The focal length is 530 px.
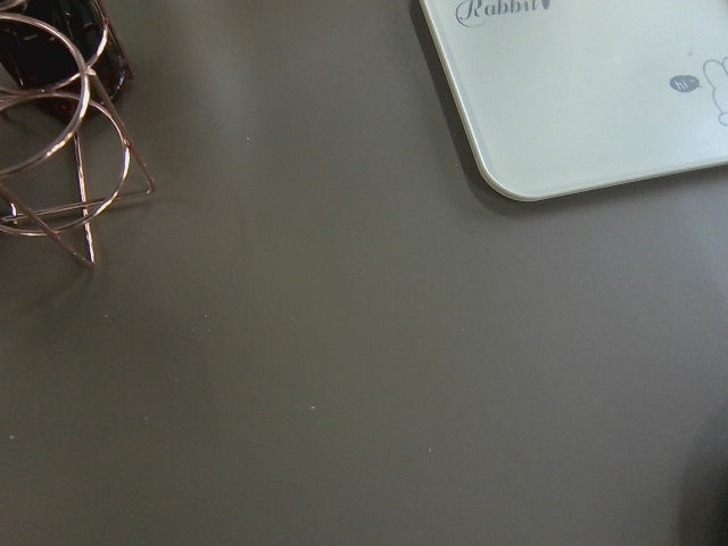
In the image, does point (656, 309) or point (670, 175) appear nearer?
point (656, 309)

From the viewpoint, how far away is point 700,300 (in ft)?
1.22

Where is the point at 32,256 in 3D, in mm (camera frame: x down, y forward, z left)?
(-12, 326, 205)

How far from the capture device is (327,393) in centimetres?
32.2

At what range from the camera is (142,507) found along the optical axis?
0.29m

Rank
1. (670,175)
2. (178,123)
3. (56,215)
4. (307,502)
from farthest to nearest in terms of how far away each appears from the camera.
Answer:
(670,175) → (178,123) → (56,215) → (307,502)

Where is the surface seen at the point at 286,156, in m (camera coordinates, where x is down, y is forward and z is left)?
(-0.083, 0.368, 0.055)

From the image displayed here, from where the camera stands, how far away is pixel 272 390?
31.8 centimetres

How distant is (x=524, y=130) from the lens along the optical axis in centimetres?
39.7

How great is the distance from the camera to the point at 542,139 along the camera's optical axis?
0.40 m

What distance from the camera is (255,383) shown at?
319 millimetres

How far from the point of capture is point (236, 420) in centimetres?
31.1

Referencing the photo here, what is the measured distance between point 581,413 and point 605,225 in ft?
0.45

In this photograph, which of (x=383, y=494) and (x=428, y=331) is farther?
(x=428, y=331)

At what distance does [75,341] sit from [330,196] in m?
0.18

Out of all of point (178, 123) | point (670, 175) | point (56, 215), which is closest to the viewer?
point (56, 215)

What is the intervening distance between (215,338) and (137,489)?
9.3 cm

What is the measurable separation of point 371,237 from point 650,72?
10.97 inches

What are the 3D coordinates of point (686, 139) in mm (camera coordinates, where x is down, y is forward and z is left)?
(-107, 413, -252)

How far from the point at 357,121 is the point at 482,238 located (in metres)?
0.12

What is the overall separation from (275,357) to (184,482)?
86 millimetres

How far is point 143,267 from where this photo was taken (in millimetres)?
332

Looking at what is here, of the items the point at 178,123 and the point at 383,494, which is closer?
the point at 383,494
